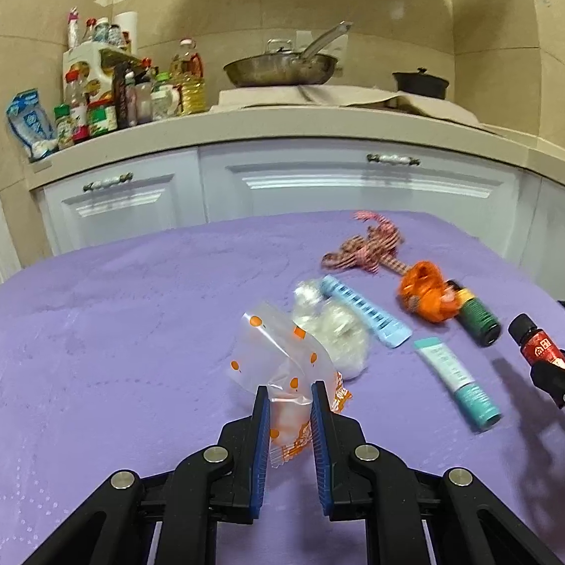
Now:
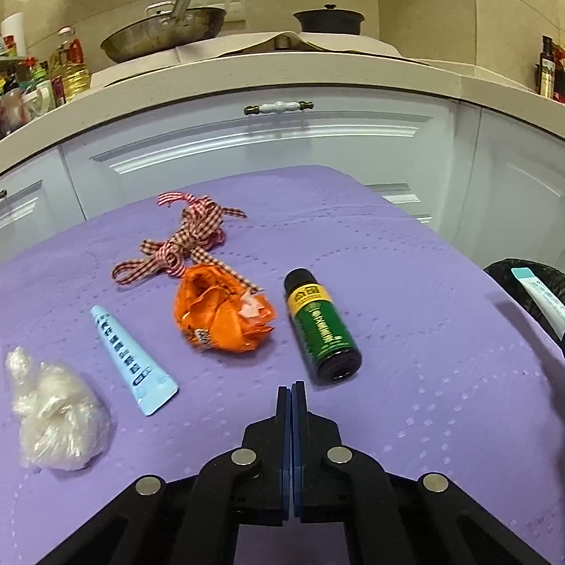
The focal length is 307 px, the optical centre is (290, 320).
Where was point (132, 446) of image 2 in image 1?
[388, 365]
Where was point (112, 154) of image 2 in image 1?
[247, 168]
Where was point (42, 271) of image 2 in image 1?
[214, 248]
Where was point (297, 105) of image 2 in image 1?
[408, 161]
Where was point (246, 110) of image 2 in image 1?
[369, 158]
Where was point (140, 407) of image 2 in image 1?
[388, 341]
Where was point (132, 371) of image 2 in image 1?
[377, 319]
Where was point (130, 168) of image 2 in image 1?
[261, 185]
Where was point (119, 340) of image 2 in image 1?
[360, 299]
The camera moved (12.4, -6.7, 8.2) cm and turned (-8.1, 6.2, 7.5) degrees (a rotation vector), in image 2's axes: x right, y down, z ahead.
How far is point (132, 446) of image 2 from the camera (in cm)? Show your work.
Match in image 1: (388, 365)
Lens distortion: too large to triangulate
Depth ≈ 12.7 cm
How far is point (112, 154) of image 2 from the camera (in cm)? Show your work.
Match in image 1: (247, 168)
Lens distortion: too large to triangulate
Depth ≈ 40.7 cm
